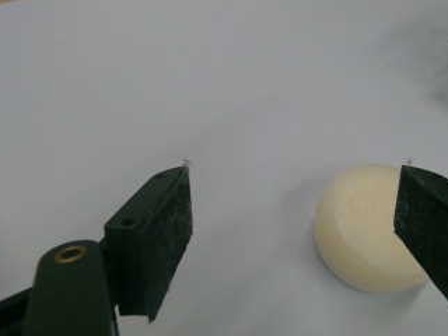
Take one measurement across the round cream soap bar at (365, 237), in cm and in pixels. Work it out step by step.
Real span ≈ 6.1 cm
Edges: (348, 171), (379, 292)
Apparent span = √((379 - 348)² + (292 - 171)²) = 125 px
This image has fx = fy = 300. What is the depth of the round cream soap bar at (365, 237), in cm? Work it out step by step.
Depth = focal length × real span / apparent span = 300 × 6.1 / 125 = 14.6 cm
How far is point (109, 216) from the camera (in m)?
0.18
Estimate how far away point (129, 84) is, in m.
0.24
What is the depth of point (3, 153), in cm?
19.8
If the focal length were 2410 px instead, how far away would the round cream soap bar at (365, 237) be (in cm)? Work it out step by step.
Depth = focal length × real span / apparent span = 2410 × 6.1 / 125 = 117.6 cm
